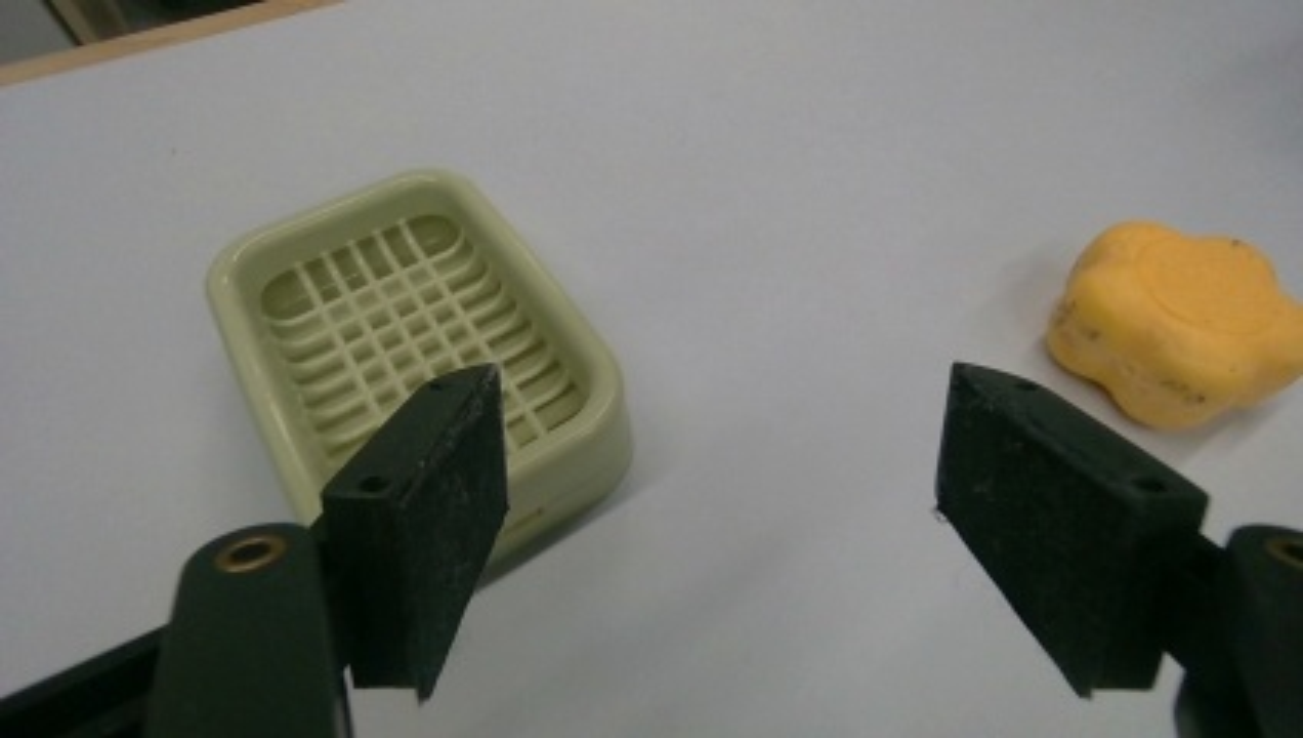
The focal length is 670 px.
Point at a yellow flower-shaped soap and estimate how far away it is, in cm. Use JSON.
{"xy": [1178, 321], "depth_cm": 18.2}
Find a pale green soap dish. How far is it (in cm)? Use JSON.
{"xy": [385, 290], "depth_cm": 21.5}
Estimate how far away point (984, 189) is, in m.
0.267
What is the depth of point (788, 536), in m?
0.183
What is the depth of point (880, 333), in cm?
22.4
